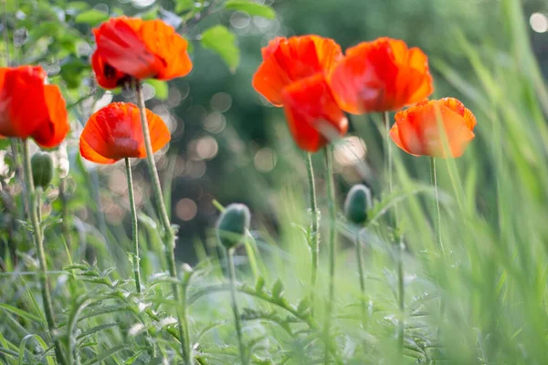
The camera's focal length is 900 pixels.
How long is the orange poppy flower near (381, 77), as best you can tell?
8 centimetres, roughly.
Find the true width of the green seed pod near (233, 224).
About 2 centimetres, judging by the image.
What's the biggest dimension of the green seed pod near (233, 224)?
It's 4 centimetres long.
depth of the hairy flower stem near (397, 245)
72 centimetres.
